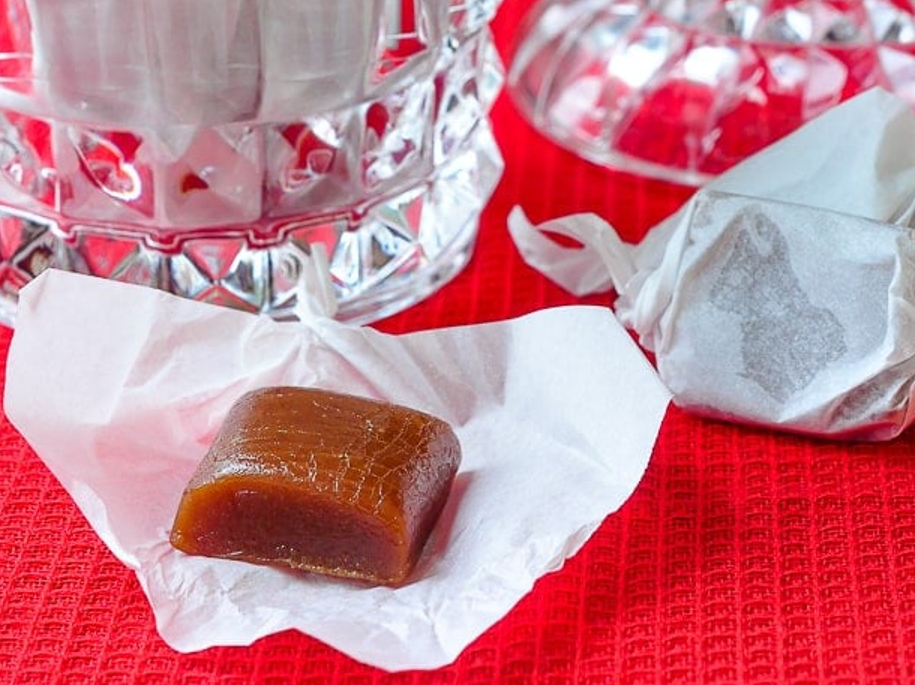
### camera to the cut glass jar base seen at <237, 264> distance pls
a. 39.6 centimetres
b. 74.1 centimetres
a

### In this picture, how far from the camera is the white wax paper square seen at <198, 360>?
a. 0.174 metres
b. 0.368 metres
b

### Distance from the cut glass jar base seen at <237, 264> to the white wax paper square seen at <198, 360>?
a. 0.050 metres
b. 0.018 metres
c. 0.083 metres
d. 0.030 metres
d

